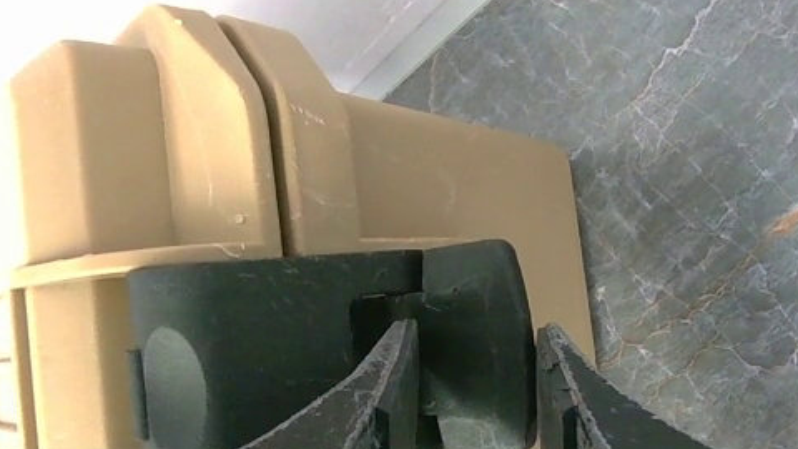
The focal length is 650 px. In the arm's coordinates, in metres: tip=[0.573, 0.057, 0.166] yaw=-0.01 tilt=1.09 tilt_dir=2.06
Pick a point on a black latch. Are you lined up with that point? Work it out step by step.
Black latch: at (476, 296)
Going straight down, the gripper lands at: (483, 337)
Error right in the image ≈ -0.003 m
Error up in the image ≈ 0.009 m
Image right, in the arm's axes = (cos(yaw), sin(yaw)) = (cos(-0.01), sin(-0.01)) = (1.000, -0.010)
Image up, in the arm's axes = (-sin(yaw), cos(yaw)) = (0.010, 1.000)
Move = error right × image right + error up × image up = -0.003 × (1.000, -0.010) + 0.009 × (0.010, 1.000) = (-0.003, 0.009) m
Target = tip + move = (0.573, 0.057) + (-0.003, 0.009) = (0.570, 0.066) m
Distance to move = √((-0.003)² + 0.009²) = 0.009 m
Lined up (within 0.02 m)? 0.009 < 0.02, so yes
